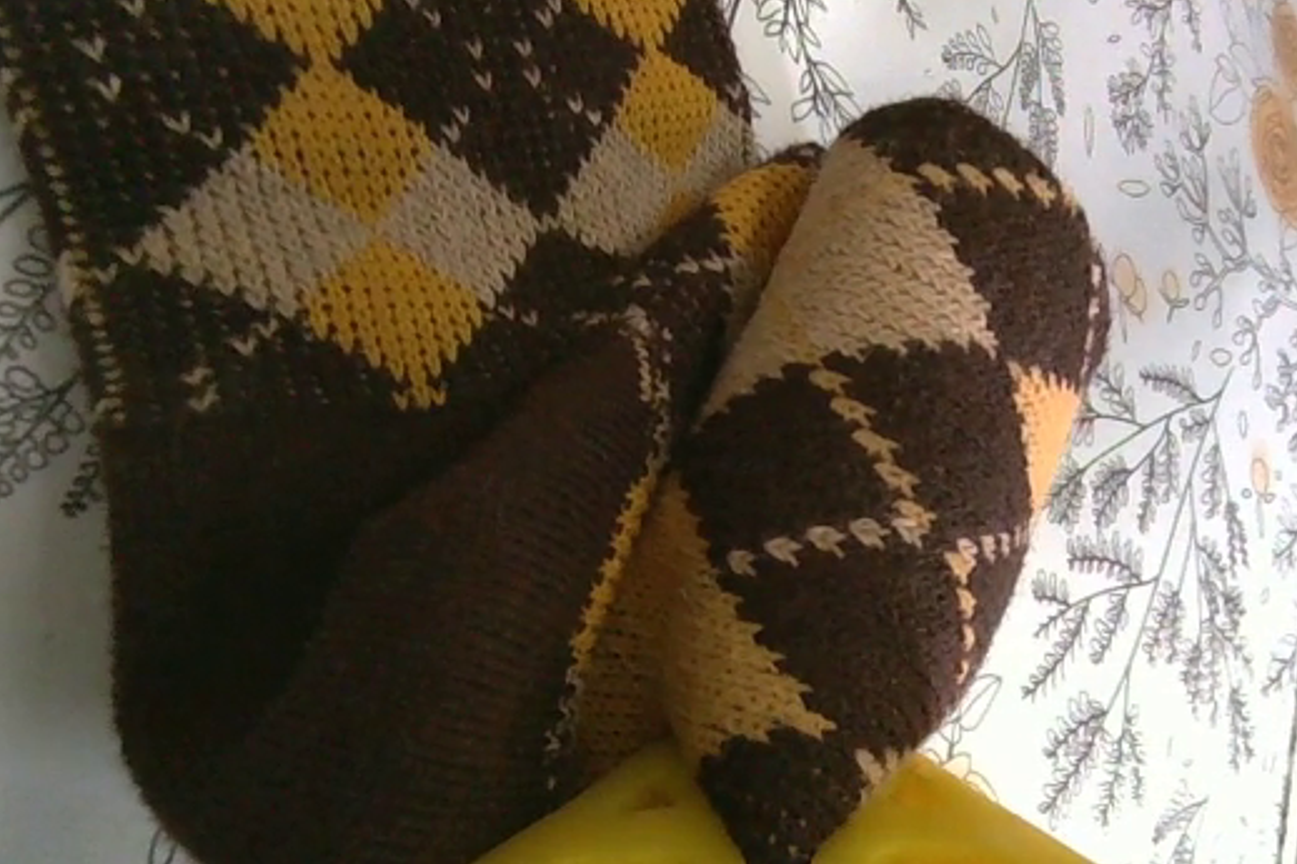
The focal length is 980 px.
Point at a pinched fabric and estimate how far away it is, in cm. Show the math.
Position in the image: (547, 434)
Endpoints: (93, 389), (1077, 389)
Span in the image = 1077 − 93 = 984 px
True span ≈ 8.5 cm
Distance from the camera = focal length × true span / span in the image = 980 × 8.5 / 984 = 8.5 cm
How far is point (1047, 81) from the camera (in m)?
0.185
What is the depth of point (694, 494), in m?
0.082
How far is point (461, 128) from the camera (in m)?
0.092
